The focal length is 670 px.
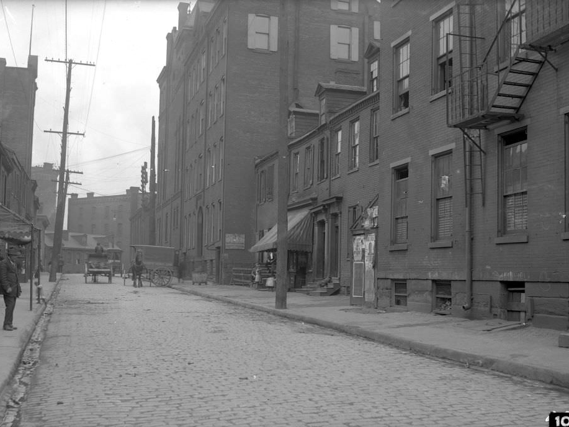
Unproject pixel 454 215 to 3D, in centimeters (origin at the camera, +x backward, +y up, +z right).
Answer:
(-1568, -4, 396)

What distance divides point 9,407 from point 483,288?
1061 centimetres

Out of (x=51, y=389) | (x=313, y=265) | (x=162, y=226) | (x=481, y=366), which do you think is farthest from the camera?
(x=162, y=226)

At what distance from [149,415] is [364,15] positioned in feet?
128

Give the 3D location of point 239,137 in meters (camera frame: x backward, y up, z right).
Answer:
(-40.41, 4.56, -2.72)

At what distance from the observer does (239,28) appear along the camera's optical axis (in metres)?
40.6

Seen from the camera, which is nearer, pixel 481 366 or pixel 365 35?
pixel 481 366

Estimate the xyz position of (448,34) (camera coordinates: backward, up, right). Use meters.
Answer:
(-14.61, 3.88, 3.55)

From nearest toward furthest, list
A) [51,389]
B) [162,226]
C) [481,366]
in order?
[51,389] < [481,366] < [162,226]

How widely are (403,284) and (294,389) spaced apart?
1100 cm

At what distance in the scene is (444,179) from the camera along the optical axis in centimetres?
1617

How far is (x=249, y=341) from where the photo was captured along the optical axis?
11.8m

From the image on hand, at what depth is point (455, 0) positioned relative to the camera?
15990mm

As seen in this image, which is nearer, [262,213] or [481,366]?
[481,366]

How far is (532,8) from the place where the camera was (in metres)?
13.4

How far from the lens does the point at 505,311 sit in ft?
46.1

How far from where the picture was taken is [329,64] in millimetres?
41811

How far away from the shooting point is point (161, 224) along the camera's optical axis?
65756mm

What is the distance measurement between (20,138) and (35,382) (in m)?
39.8

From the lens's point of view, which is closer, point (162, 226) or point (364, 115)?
point (364, 115)

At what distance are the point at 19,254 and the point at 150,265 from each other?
9071 mm

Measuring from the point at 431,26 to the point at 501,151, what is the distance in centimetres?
443

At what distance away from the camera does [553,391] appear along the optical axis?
7604 millimetres
